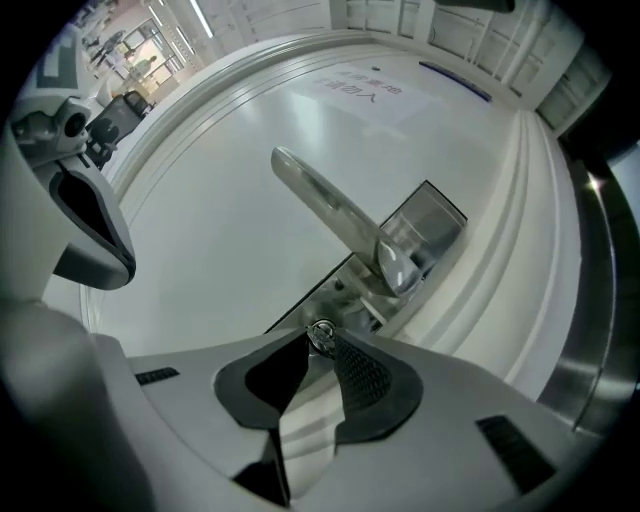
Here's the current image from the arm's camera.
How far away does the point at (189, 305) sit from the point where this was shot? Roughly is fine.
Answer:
I'd estimate 16 centimetres.
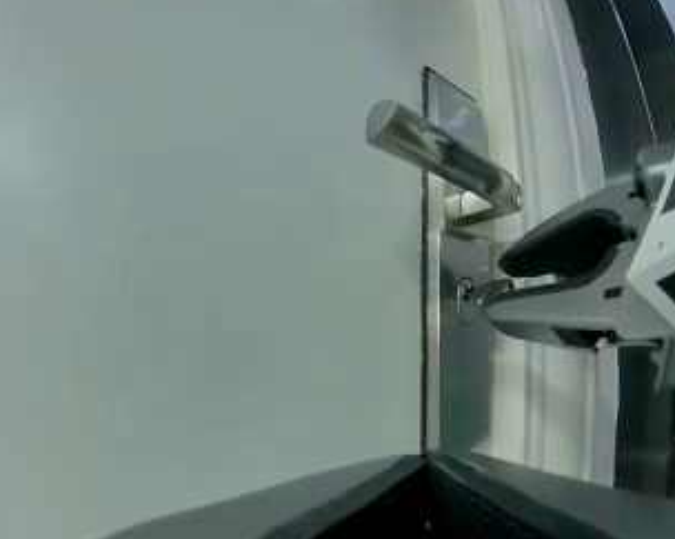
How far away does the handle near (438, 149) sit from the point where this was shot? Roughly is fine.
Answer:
I'd estimate 16 centimetres.
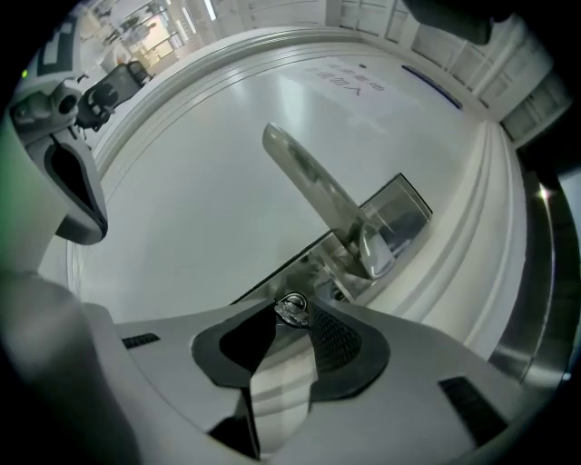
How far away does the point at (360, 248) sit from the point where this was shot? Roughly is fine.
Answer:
I'd estimate 8 centimetres.
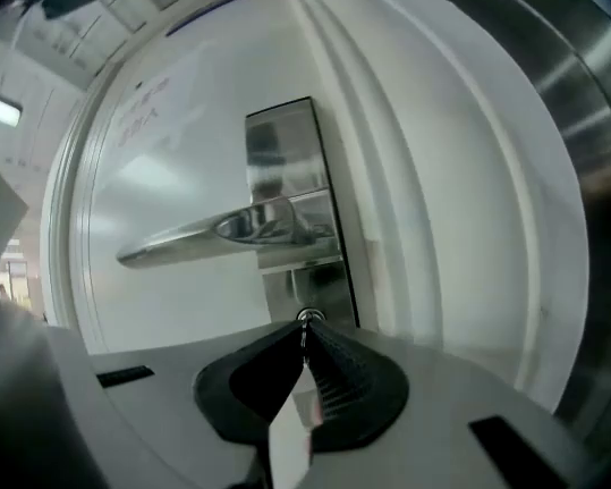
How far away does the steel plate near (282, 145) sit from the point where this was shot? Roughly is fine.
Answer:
I'd estimate 14 centimetres.
